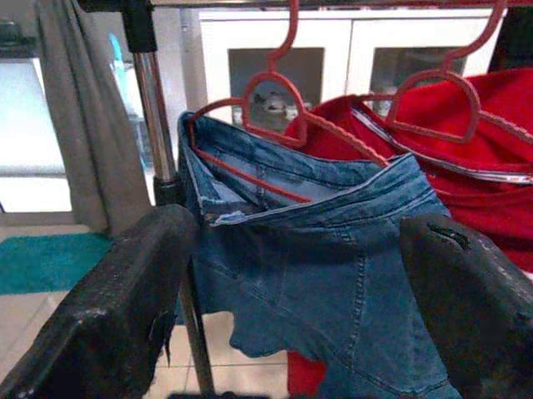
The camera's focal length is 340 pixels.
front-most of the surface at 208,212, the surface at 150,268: the surface at 150,268
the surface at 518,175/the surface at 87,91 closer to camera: the surface at 518,175
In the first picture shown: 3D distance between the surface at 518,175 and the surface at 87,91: 1147 millimeters
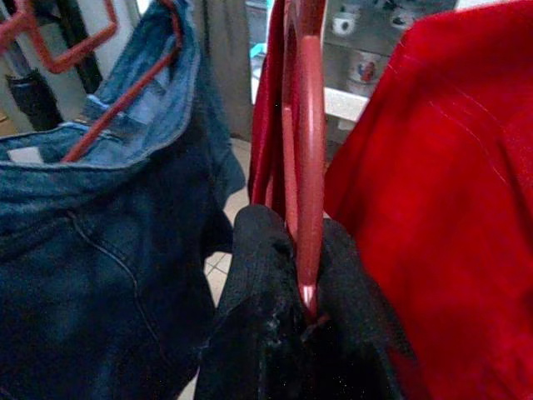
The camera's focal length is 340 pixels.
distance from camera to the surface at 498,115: 182 millimeters
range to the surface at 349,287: 63 millimeters
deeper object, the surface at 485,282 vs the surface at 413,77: the surface at 413,77
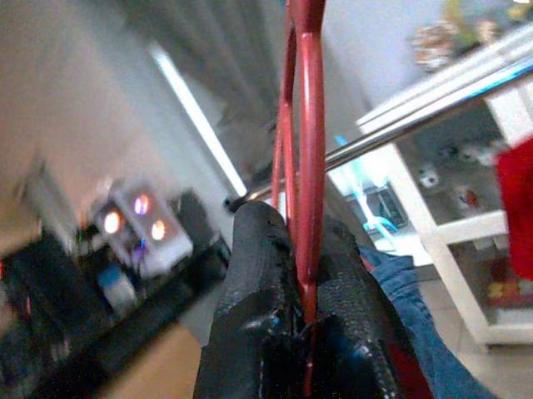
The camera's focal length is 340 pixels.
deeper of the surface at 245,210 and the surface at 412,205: the surface at 412,205
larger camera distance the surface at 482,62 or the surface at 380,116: the surface at 380,116
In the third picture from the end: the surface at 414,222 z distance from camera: 91 millimeters
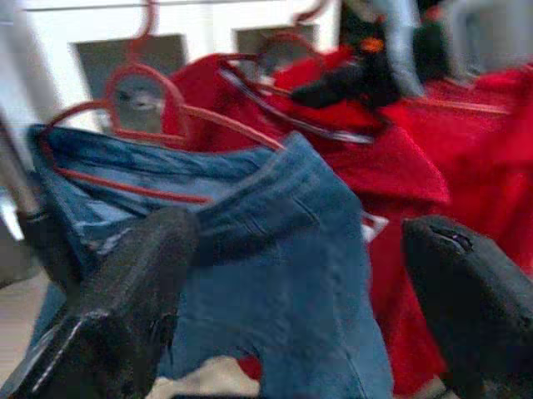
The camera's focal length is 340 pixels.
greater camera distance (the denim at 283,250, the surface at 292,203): the denim at 283,250
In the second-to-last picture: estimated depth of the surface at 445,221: 990 millimeters
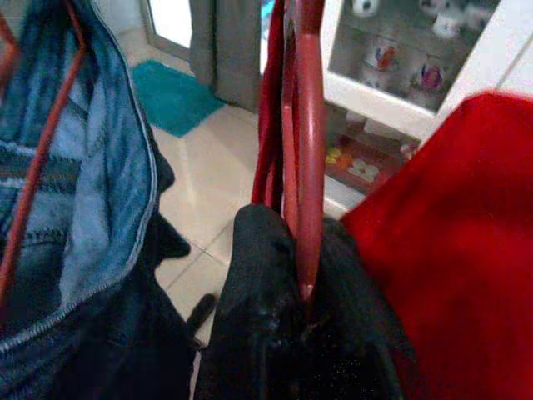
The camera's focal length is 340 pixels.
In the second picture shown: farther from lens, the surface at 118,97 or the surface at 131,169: the surface at 118,97
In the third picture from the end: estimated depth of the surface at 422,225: 996 millimeters
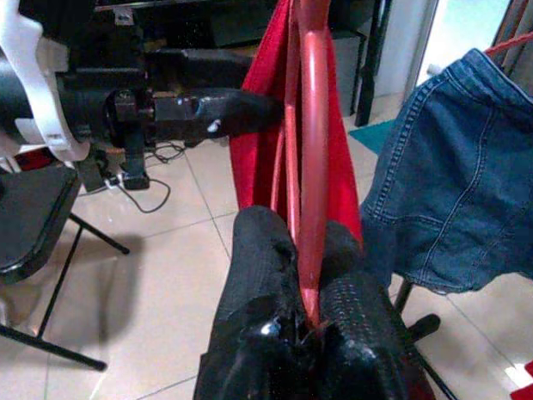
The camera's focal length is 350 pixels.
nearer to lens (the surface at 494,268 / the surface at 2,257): the surface at 494,268
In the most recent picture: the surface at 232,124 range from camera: 163 millimeters
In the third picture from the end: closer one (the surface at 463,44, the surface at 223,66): the surface at 463,44
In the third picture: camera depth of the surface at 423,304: 324 millimeters
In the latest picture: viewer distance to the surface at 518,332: 915 millimeters
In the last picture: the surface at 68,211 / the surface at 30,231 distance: 106 millimeters
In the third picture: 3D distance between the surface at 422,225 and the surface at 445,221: 68 millimeters
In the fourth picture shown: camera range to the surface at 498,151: 390 millimeters
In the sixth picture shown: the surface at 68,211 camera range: 840 millimeters
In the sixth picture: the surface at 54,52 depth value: 141 millimeters
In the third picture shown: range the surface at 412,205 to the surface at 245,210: 998 millimeters
